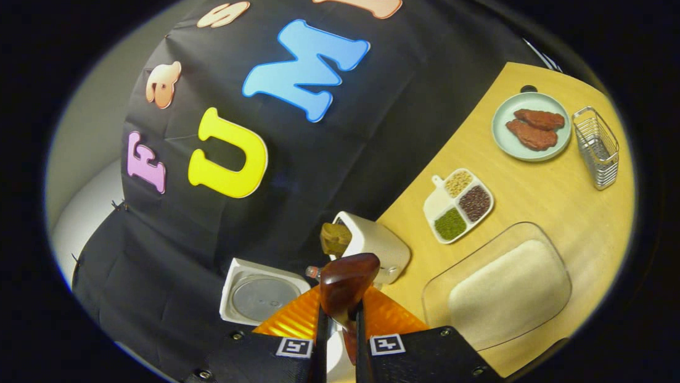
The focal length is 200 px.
Of the surface at (x=456, y=293) and the surface at (x=299, y=212), the camera is farther from the surface at (x=299, y=212).
The surface at (x=355, y=112) sits 56.5 cm from the camera.
Of the surface at (x=225, y=211) and the surface at (x=304, y=78), the one in front from the camera's view is the surface at (x=304, y=78).
Of the surface at (x=189, y=209) and the surface at (x=421, y=83), the camera is farther from the surface at (x=189, y=209).
